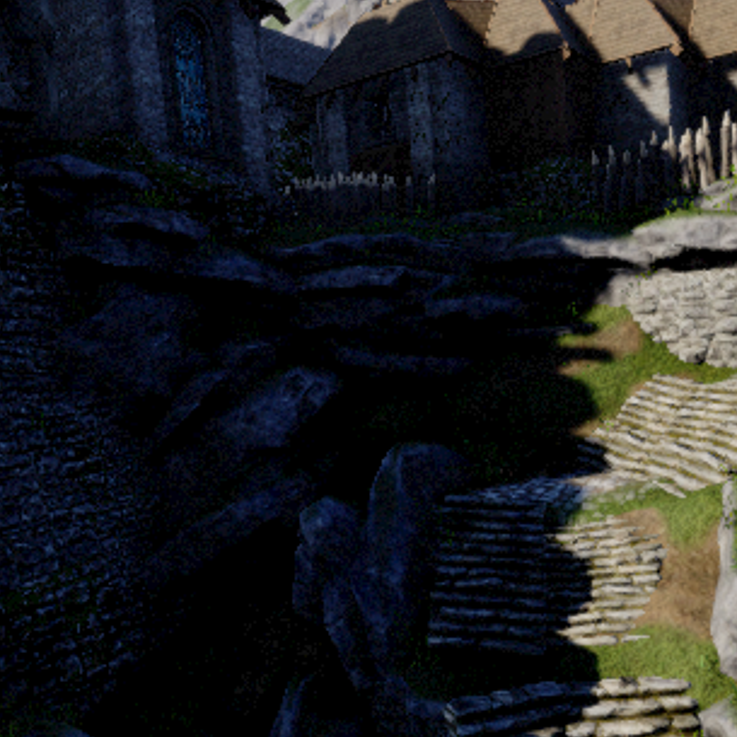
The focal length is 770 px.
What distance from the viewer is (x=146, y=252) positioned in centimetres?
1951

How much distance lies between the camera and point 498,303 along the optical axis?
2250cm

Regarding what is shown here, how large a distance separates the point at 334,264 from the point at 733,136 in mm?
12701

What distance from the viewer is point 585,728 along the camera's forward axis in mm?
12221

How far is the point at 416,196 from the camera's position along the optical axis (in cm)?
2901

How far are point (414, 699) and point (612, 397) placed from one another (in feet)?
36.0

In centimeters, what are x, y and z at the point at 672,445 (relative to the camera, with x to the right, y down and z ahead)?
(708, 185, 1781)

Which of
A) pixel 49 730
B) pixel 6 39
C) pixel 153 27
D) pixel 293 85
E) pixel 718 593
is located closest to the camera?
pixel 718 593

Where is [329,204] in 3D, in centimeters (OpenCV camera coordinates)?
(-122, -521, 2528)

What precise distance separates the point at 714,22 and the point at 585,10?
16.4ft

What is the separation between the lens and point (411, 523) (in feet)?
56.5

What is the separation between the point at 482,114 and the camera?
30.2 m

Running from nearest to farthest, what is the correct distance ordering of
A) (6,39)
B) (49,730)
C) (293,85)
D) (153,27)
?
(49,730)
(6,39)
(153,27)
(293,85)

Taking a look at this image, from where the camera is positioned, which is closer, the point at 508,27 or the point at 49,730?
the point at 49,730

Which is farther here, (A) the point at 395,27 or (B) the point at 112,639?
(A) the point at 395,27

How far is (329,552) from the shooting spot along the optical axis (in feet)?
54.3

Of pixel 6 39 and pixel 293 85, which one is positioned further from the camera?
pixel 293 85

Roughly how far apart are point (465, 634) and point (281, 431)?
7.39m

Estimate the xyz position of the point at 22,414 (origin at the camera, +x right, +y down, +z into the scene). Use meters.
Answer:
(-7.99, 1.12, 17.94)

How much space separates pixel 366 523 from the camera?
17178 millimetres

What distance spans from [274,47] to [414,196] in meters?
19.1

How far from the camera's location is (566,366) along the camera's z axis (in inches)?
867

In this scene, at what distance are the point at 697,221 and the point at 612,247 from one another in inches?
89.9
